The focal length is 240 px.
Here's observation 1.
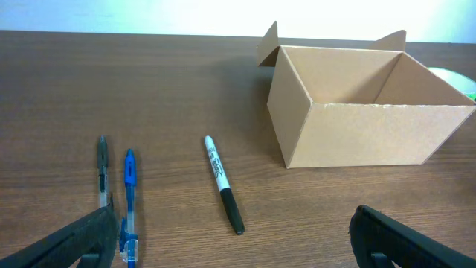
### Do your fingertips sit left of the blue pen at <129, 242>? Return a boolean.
false

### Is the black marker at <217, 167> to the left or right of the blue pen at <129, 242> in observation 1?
right

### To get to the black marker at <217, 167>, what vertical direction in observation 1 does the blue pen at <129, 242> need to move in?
up

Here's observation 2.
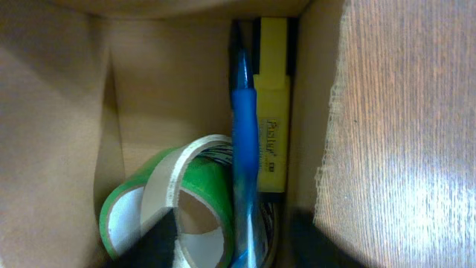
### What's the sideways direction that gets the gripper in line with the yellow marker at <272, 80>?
right

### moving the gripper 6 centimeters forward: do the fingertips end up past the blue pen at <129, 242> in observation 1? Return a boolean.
false

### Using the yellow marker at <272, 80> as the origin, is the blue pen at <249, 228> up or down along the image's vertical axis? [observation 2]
down

